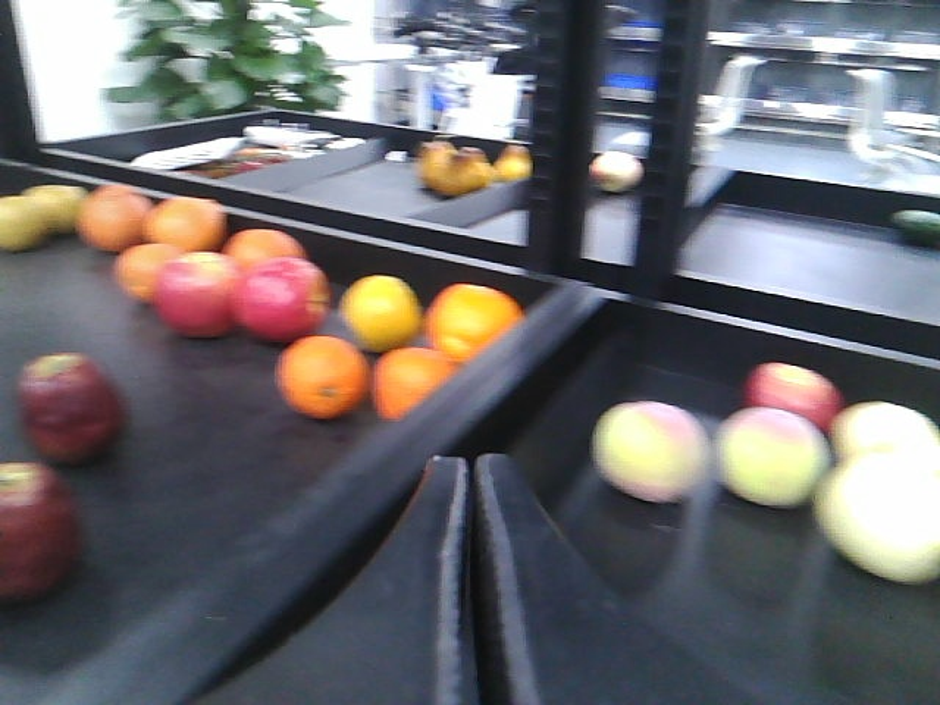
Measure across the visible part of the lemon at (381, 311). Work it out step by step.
True size ≈ 7.6 cm
Edges: (350, 327), (414, 295)
Size in pixels = √((414 − 350)² + (327 − 295)²) = 72 px
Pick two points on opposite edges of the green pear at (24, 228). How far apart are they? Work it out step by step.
True size ≈ 7.8 cm
Edges: (24, 196), (24, 250)
Size in pixels = 250 − 196 = 54 px
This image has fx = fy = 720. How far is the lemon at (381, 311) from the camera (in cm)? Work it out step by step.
Depth = focal length × true size / size in pixels = 720 × 7.6 / 72 = 76.0 cm
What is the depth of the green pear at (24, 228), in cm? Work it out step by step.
Depth = focal length × true size / size in pixels = 720 × 7.8 / 54 = 104.0 cm
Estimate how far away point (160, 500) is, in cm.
54.1
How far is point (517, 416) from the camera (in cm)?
60.9
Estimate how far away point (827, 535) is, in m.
0.551
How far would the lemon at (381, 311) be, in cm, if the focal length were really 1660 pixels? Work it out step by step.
Depth = focal length × true size / size in pixels = 1660 × 7.6 / 72 = 175.2 cm
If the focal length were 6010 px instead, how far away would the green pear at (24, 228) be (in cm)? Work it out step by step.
Depth = focal length × true size / size in pixels = 6010 × 7.8 / 54 = 868.1 cm
